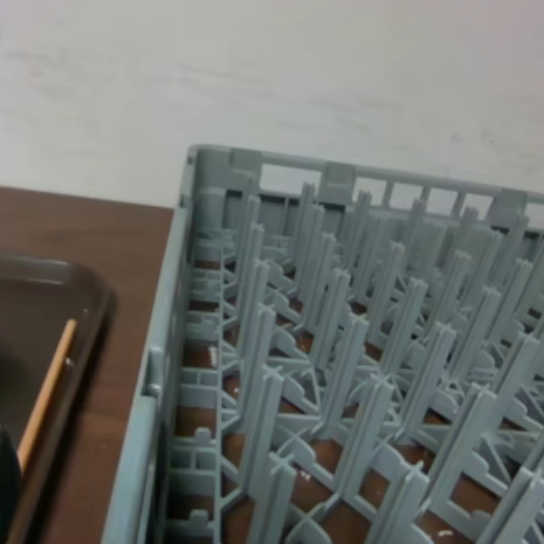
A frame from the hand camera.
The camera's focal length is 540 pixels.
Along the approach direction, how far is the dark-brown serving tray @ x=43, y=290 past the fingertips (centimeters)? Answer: 31.2
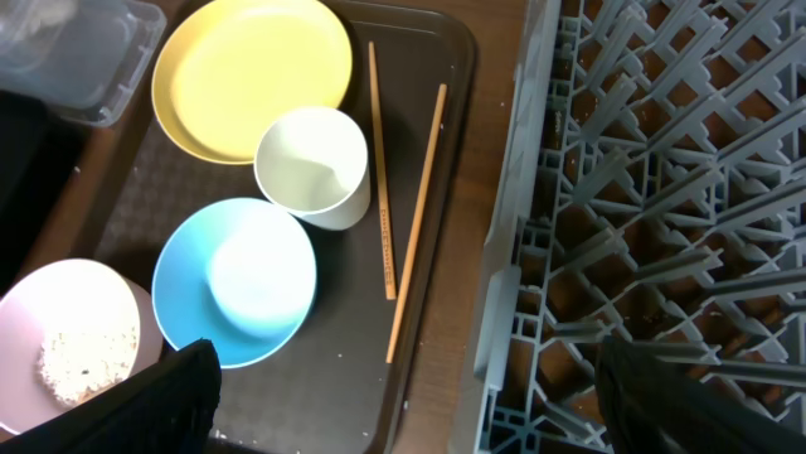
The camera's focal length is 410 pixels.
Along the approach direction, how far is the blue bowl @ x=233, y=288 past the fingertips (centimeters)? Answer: 20.8
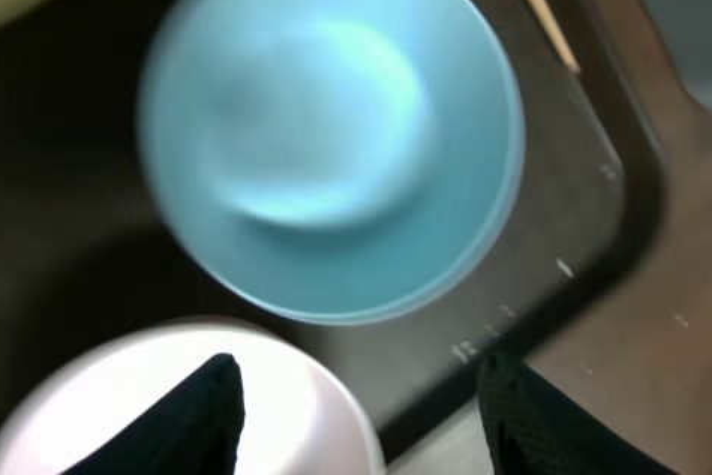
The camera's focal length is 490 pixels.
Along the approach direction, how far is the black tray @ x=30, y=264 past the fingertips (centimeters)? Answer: 7.7
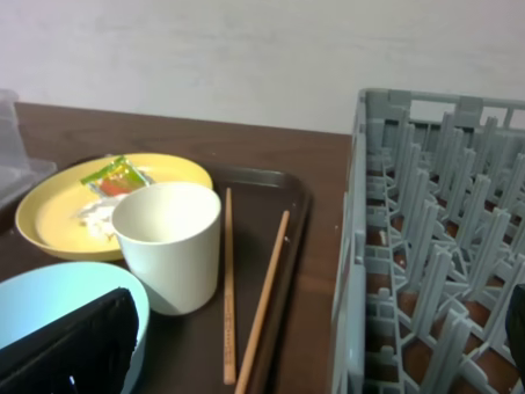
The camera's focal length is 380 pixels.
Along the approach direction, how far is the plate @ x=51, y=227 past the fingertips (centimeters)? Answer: 24.3
